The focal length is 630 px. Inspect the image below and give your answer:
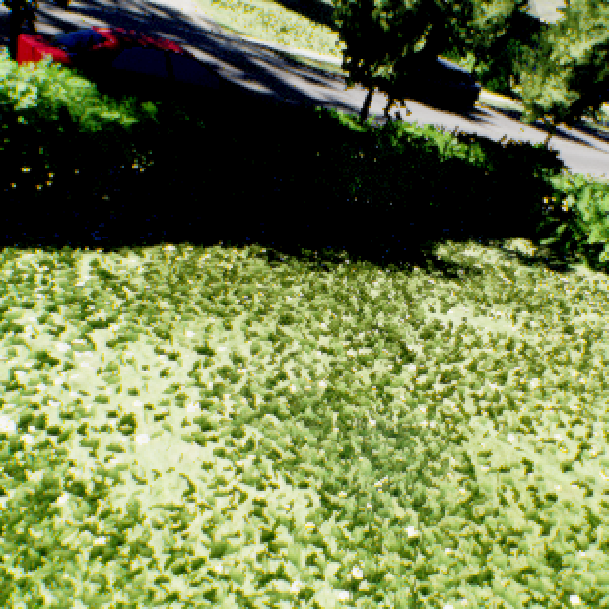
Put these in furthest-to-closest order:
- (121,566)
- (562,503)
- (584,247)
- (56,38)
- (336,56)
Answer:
1. (336,56)
2. (584,247)
3. (56,38)
4. (562,503)
5. (121,566)

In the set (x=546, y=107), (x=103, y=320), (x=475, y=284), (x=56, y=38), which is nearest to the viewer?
(x=103, y=320)

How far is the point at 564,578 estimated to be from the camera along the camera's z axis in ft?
13.3

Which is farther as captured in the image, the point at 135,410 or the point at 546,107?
the point at 546,107

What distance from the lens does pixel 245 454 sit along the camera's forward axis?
16.2ft

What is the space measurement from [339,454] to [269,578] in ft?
4.57

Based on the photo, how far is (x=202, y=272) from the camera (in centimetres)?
801

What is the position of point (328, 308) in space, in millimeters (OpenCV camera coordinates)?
(338, 46, 7807)

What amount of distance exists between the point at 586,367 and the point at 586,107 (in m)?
12.3

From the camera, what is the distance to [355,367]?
21.4 ft

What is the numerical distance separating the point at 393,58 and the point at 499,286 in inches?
215

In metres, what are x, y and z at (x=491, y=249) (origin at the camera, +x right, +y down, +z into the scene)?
(3.70, -1.08, 11.94)

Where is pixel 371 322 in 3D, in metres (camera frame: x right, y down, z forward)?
(0.84, 0.21, 7.52)

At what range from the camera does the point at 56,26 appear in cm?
1814

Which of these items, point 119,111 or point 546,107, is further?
point 546,107

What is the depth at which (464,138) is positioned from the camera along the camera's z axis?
13110mm

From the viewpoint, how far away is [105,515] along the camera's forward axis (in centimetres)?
420

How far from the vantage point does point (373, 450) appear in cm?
533

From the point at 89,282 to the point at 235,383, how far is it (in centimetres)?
227

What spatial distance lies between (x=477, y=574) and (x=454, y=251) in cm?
779

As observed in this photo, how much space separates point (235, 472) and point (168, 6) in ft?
83.6

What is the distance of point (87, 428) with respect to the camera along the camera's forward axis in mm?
4973

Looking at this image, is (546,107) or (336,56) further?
(336,56)
